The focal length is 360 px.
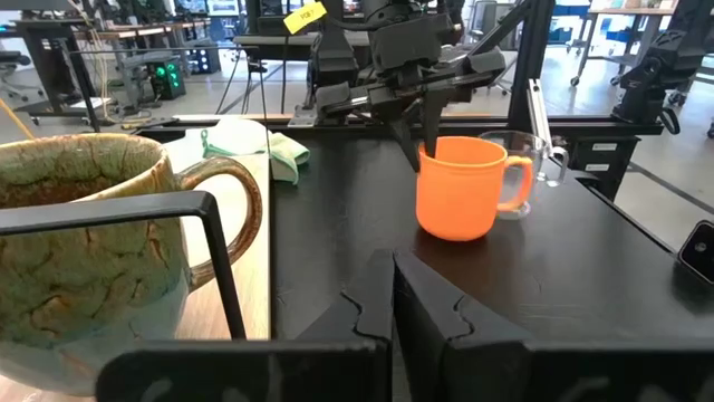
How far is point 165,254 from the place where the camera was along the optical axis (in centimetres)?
16.6

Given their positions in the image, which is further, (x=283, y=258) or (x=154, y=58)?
(x=154, y=58)

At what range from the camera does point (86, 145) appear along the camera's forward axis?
195 mm

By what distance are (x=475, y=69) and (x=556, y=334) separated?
241 mm

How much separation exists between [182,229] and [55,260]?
55mm

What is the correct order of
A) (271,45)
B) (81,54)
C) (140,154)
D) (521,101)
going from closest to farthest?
1. (140,154)
2. (521,101)
3. (271,45)
4. (81,54)

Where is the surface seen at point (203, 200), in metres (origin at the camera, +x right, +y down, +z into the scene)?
(-0.038, -0.001, 0.087)

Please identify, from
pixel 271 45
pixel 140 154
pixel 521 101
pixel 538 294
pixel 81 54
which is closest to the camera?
pixel 140 154

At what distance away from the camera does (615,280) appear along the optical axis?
13.04 inches

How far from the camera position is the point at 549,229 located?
1.327 feet

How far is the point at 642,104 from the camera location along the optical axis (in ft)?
2.180

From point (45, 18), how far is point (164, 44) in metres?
1.025

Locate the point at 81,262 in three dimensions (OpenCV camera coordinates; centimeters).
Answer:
(-10.6, 2.2, 13.6)

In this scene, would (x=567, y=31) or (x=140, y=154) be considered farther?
(x=567, y=31)

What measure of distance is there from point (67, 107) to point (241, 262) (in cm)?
436.5

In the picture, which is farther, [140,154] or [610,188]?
[610,188]

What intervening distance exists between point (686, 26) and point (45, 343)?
0.875 meters

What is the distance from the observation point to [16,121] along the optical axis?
3.163 feet

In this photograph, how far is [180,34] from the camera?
164.35 inches

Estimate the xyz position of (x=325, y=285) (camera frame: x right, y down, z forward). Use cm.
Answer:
(-3.1, 7.2, 32.3)

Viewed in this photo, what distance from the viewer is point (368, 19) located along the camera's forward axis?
1.121ft

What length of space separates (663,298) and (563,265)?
7.9cm

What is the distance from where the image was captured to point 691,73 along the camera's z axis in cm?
62.8
